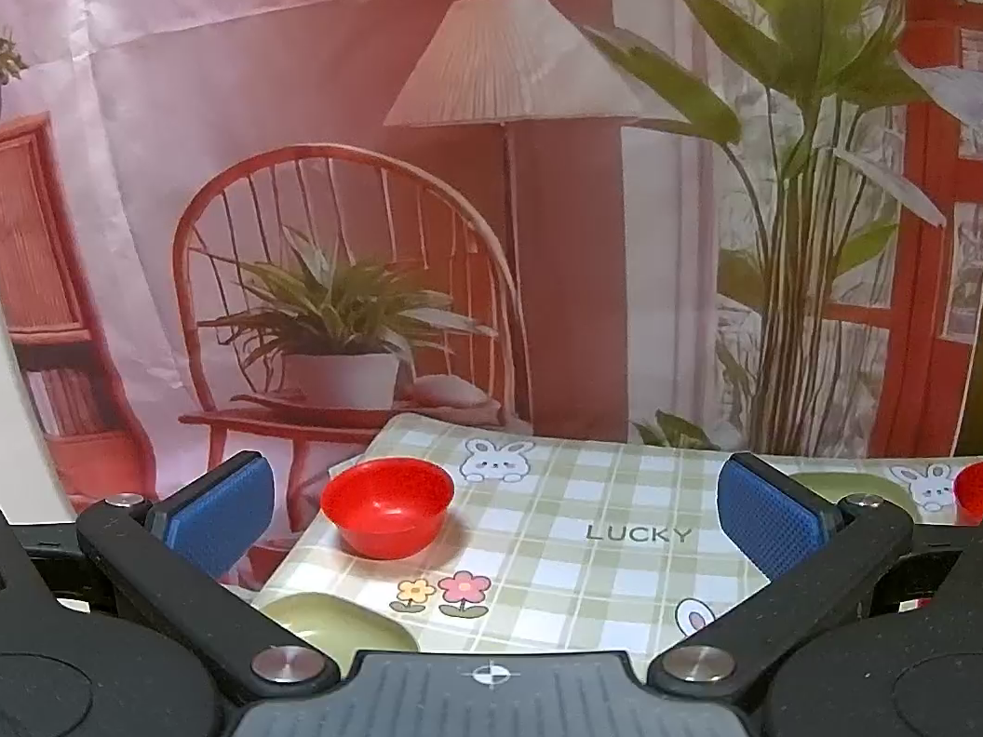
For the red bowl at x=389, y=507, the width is 117 millimetres.
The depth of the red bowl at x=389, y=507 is 643 millimetres.
